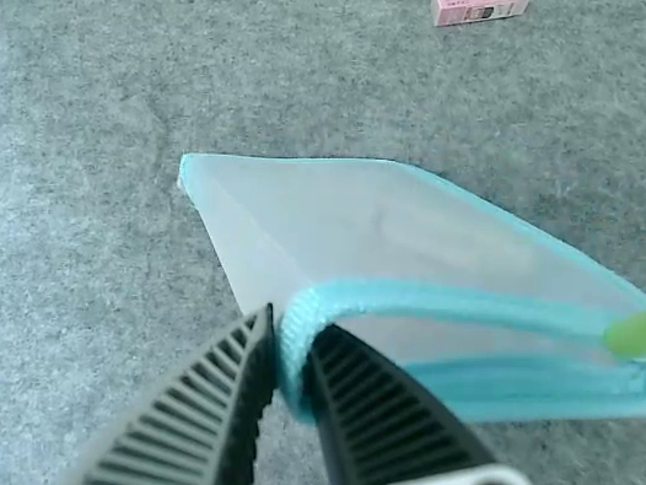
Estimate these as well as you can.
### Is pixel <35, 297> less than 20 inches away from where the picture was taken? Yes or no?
Yes

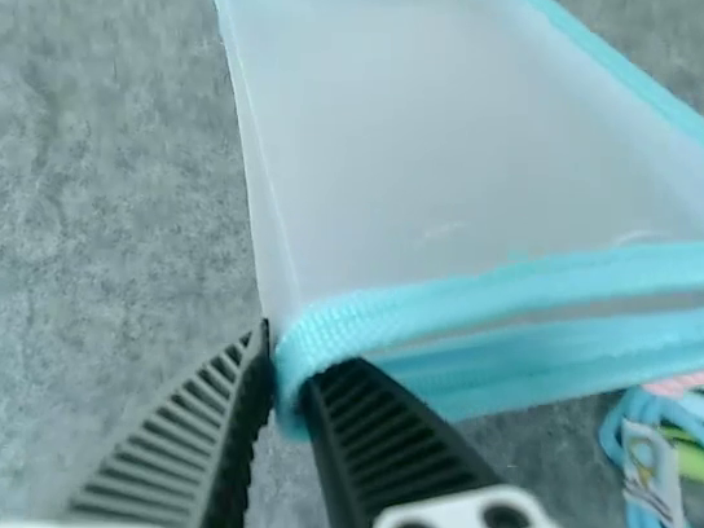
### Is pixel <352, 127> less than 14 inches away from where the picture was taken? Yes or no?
Yes

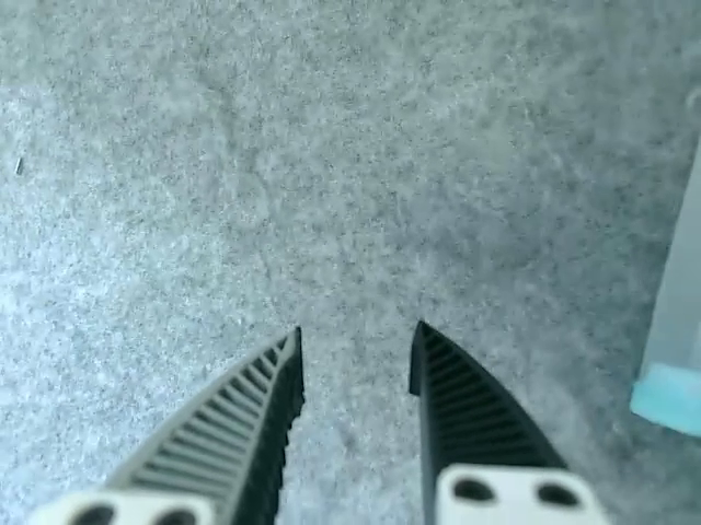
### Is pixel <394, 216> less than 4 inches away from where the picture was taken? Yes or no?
No

